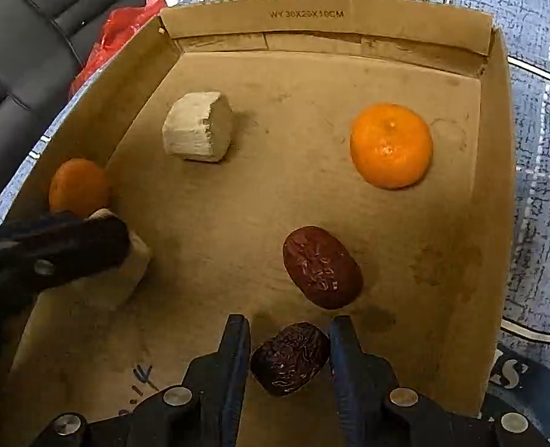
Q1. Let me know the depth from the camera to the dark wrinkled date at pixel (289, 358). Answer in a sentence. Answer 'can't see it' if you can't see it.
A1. The camera is separated from the dark wrinkled date at pixel (289, 358) by 112 millimetres.

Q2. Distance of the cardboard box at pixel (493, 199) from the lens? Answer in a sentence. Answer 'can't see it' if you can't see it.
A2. The range from the camera to the cardboard box at pixel (493, 199) is 111 millimetres.

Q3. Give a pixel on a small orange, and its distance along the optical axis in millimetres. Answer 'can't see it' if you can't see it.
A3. (390, 144), 129 millimetres

